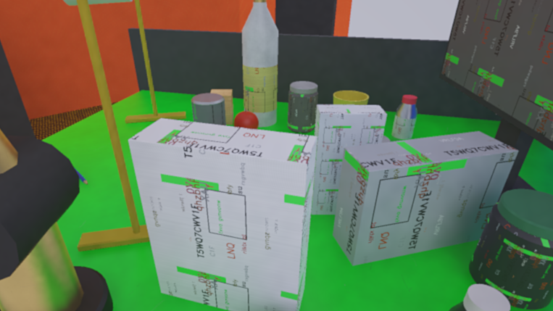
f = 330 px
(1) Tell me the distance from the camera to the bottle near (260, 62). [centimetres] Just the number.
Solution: 80.7
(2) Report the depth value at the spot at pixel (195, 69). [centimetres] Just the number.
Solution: 108.1
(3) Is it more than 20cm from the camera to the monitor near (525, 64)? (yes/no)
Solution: Yes
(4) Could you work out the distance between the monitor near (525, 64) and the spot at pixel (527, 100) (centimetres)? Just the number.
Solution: 5.7
